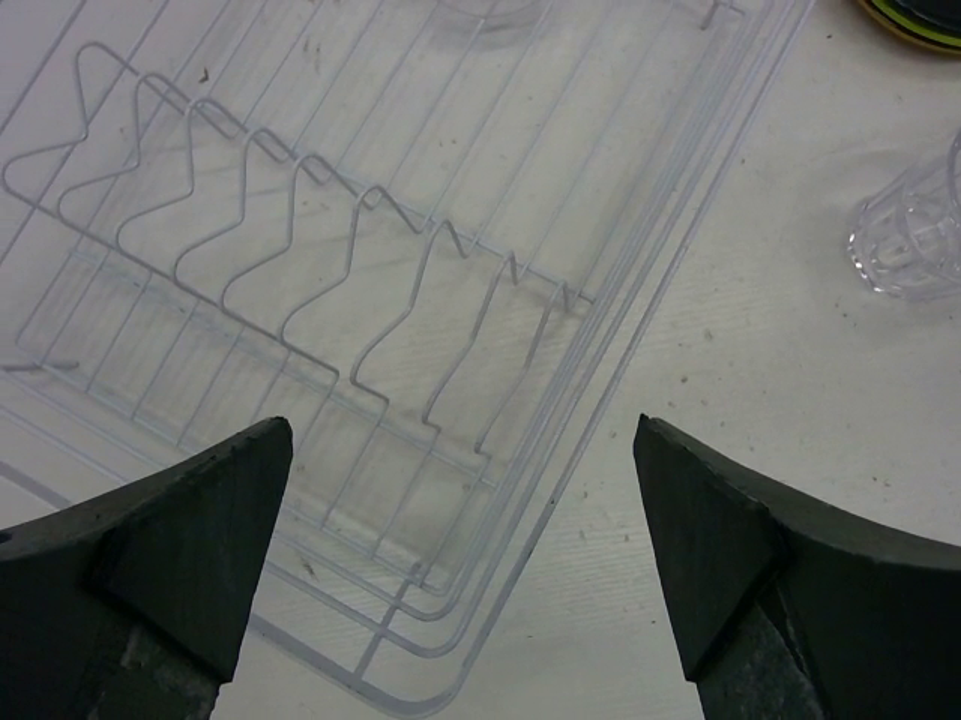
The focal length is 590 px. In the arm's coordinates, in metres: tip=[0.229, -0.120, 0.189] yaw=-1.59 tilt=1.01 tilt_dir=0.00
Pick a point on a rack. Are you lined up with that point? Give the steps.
Rack: pixel (379, 224)
Going straight down, the gripper lands at: (482, 464)
Error right in the picture ≈ -0.061 m
Error up in the picture ≈ 0.138 m
Picture right, in the arm's axes = (cos(yaw), sin(yaw)) = (cos(-1.59), sin(-1.59)) = (-0.019, -1.000)
Picture up, in the arm's axes = (-sin(yaw), cos(yaw)) = (1.000, -0.019)
Move = error right × picture right + error up × picture up = -0.061 × (-0.019, -1.000) + 0.138 × (1.000, -0.019) = (0.139, 0.058) m
Goal = tip + move = (0.229, -0.120) + (0.139, 0.058) = (0.368, -0.062) m
Distance to move = √(0.139² + 0.058²) = 0.151 m
Lined up (within 0.02 m)? 0.151 ≥ 0.02, so no
